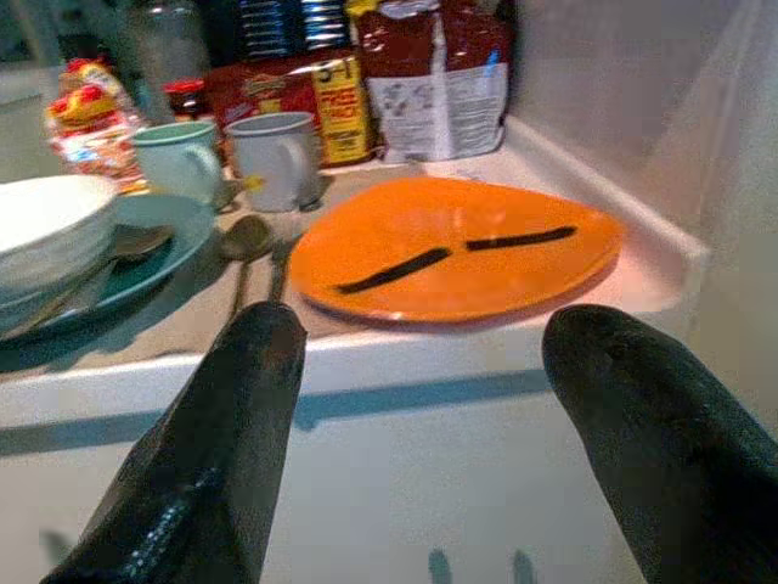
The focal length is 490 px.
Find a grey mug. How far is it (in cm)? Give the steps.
Position in the image: (276, 152)
Edges: (236, 168), (318, 156)
Size in pixels = sqrt((318 - 236)^2 + (168 - 156)^2) = 83 px
Actual size: about 7.5 cm
Depth = focal length * actual size / size in pixels = 490 * 7.5 / 83 = 44.3 cm
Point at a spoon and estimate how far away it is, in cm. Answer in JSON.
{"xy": [243, 239], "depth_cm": 38.9}
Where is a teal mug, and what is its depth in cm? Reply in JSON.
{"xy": [182, 157], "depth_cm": 43.6}
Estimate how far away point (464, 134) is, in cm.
54.3
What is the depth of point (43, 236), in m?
0.268
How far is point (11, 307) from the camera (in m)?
0.277
